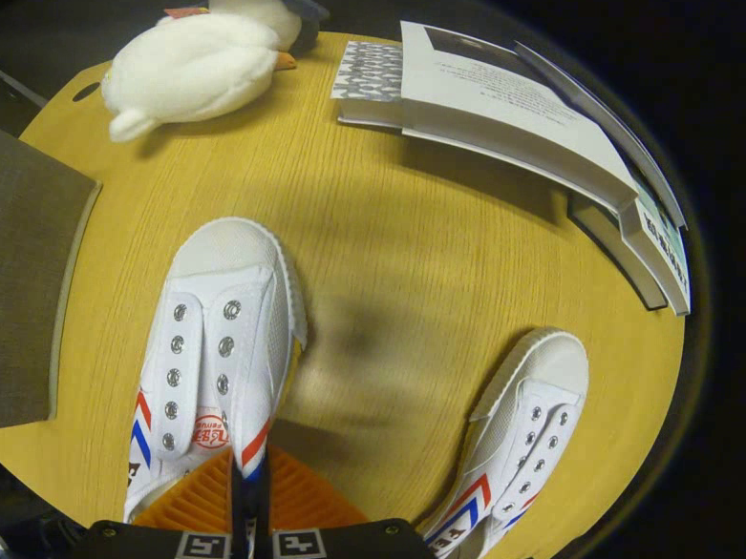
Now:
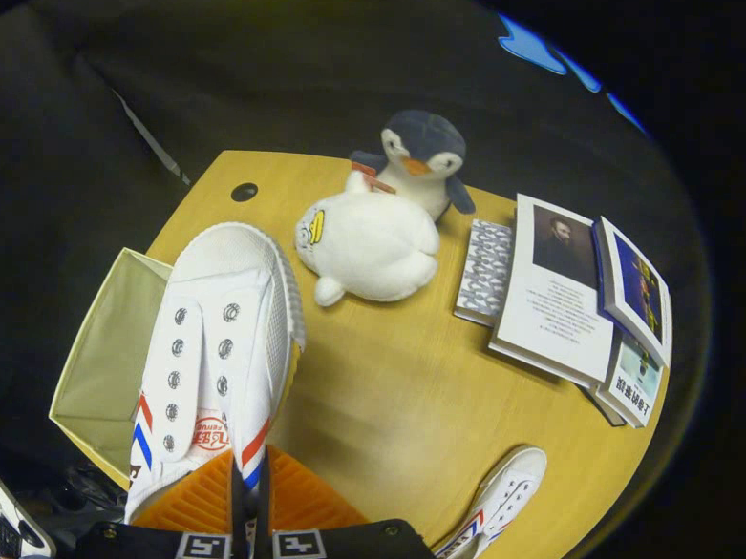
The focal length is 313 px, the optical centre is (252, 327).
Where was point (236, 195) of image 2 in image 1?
[78, 95]
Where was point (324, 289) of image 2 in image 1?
[121, 122]
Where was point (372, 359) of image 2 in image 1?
[212, 201]
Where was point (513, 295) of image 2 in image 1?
[414, 68]
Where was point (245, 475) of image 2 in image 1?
on the gripper
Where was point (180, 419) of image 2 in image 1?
moved
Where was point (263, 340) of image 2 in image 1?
moved
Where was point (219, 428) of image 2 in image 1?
moved
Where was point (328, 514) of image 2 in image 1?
on the gripper
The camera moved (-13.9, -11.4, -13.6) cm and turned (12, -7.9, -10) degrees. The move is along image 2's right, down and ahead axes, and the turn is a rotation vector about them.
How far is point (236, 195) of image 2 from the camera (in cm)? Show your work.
In image 1: (78, 95)
Lens distortion: too large to triangulate
Depth by eye ≈ 59.7 cm
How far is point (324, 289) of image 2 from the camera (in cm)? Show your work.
In image 1: (121, 122)
Lens distortion: too large to triangulate
Depth by eye ≈ 38.5 cm
